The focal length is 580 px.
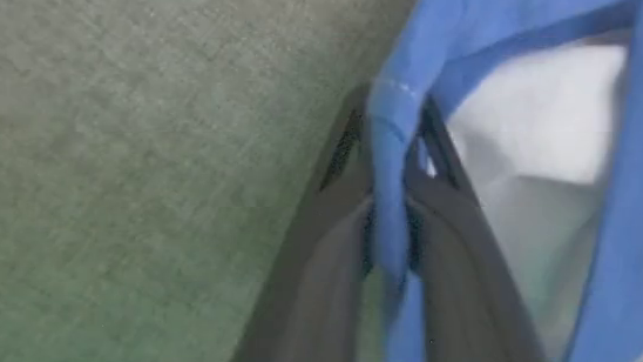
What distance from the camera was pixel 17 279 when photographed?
0.335ft

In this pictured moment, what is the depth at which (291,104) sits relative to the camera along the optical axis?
0.116 meters

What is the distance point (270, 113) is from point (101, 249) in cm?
3.8

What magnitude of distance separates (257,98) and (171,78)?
0.017 m

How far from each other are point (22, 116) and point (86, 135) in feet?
0.034

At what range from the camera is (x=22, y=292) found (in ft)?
0.336

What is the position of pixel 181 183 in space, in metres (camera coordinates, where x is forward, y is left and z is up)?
(0.110, 0.026, 0.000)

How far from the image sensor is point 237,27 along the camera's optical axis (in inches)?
4.41

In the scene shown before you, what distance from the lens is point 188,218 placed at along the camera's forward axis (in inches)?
4.36

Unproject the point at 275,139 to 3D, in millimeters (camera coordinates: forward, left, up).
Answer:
(116, 9, 9)

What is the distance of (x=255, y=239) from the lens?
11.5 cm

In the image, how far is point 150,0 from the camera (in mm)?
106

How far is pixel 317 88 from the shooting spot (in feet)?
0.388

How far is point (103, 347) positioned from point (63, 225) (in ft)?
0.073

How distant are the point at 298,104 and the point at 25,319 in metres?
0.060

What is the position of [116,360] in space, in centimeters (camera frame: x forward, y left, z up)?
(10.9, 3.5, -3.0)

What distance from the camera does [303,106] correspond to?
0.384ft
